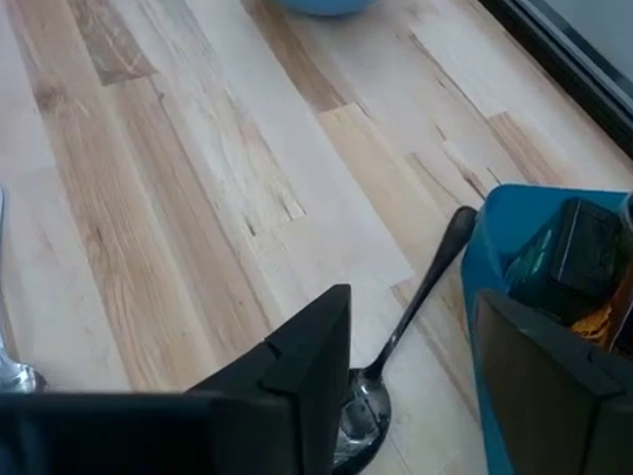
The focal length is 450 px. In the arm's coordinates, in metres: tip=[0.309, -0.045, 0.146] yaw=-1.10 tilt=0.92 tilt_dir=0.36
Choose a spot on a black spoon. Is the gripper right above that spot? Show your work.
Black spoon: pixel (365, 420)
Where the gripper would land: (353, 409)
Gap right in the picture ~ 0.007 m
Gap up in the picture ~ -0.005 m
Picture right, in the arm's axes = (cos(yaw), sin(yaw)) = (cos(-1.10), sin(-1.10)) = (0.454, -0.891)
Picture up, in the arm's axes = (-sin(yaw), cos(yaw)) = (0.891, 0.454)
Move = gap right * picture right + gap up * picture up = 0.007 * (0.454, -0.891) + (-0.005) * (0.891, 0.454) = (-0.001, -0.009) m
Goal = tip + move = (0.309, -0.045) + (-0.001, -0.009) = (0.308, -0.054) m
Length of the move = sqrt((-0.001)**2 + (-0.009)**2) = 0.009 m
Lined up (within 0.02 m)? 0.009 < 0.02, so yes
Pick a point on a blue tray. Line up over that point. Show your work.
Blue tray: pixel (518, 208)
Where the gripper would land: (353, 409)
Gap right in the picture ~ 0.092 m
Gap up in the picture ~ 0.110 m
Picture right, in the arm's axes = (cos(yaw), sin(yaw)) = (cos(-1.10), sin(-1.10)) = (0.454, -0.891)
Picture up, in the arm's axes = (-sin(yaw), cos(yaw)) = (0.891, 0.454)
Move = gap right * picture right + gap up * picture up = 0.092 * (0.454, -0.891) + 0.110 * (0.891, 0.454) = (0.140, -0.032) m
Goal = tip + move = (0.309, -0.045) + (0.140, -0.032) = (0.449, -0.077) m
Length of the move = sqrt(0.140**2 + (-0.032)**2) = 0.144 m
Lined up already (within 0.02 m)? 0.144 >= 0.02, so no
